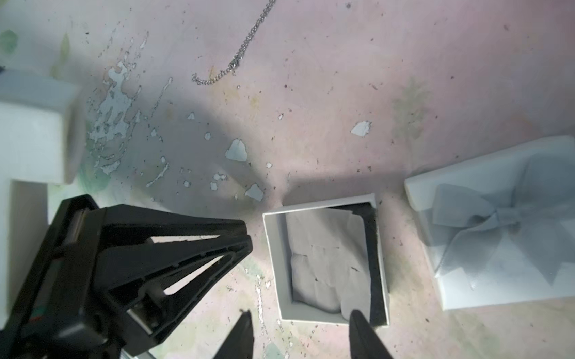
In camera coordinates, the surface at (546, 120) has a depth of 12 centimeters.
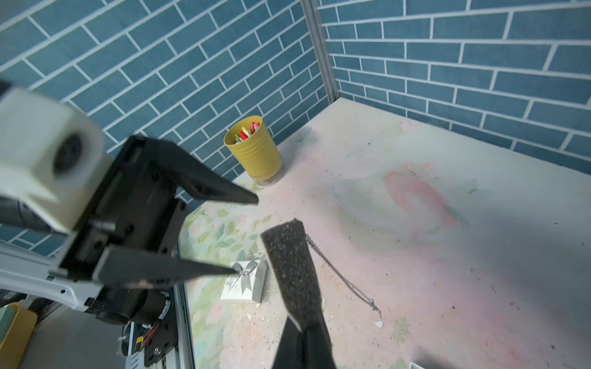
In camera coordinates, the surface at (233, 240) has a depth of 54 centimeters.
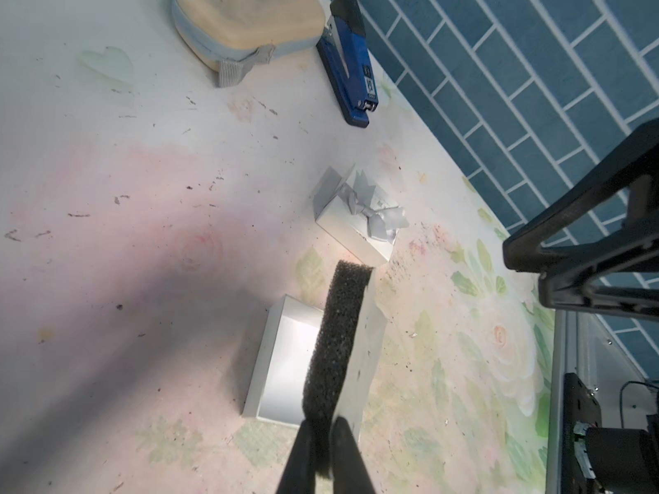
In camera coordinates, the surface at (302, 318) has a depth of 21 centimeters.
